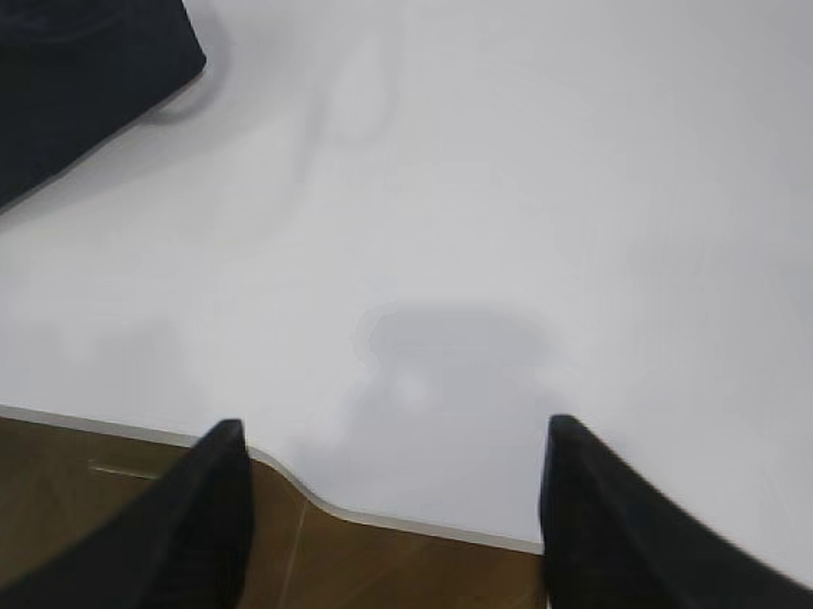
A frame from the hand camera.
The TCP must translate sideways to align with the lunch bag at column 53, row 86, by 19.0 centimetres to the left.
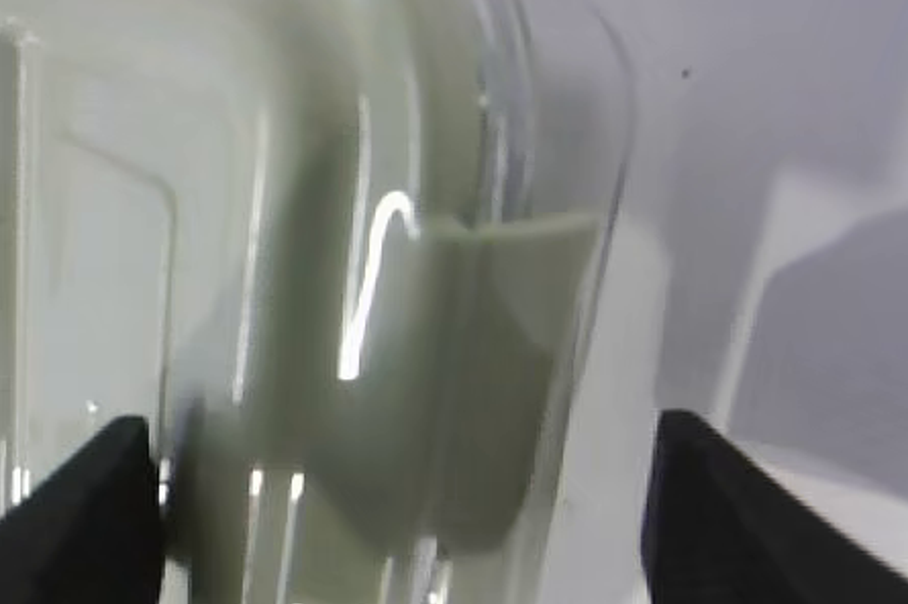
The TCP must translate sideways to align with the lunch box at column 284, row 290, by 1.1 centimetres to the left.
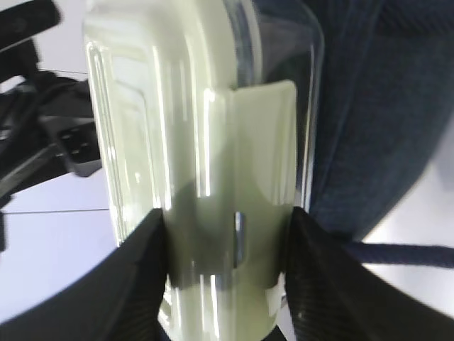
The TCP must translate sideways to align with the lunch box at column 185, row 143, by 1.1 centimetres to the left.
